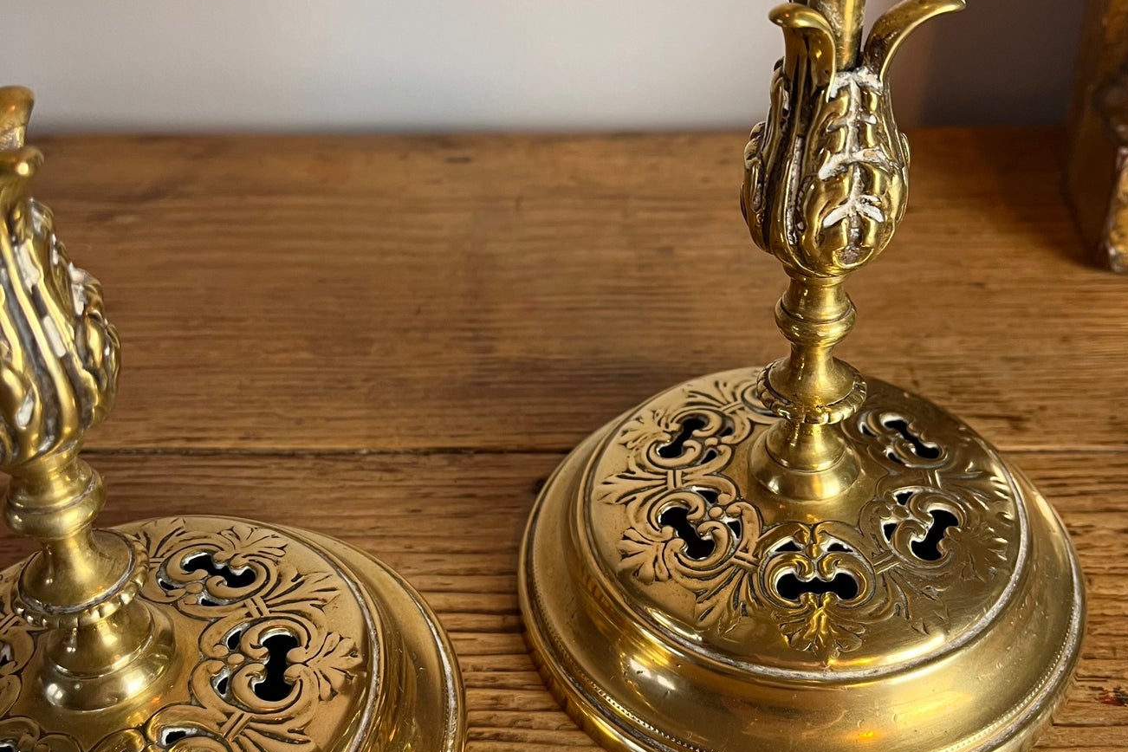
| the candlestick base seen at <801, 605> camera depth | 16.1 in |
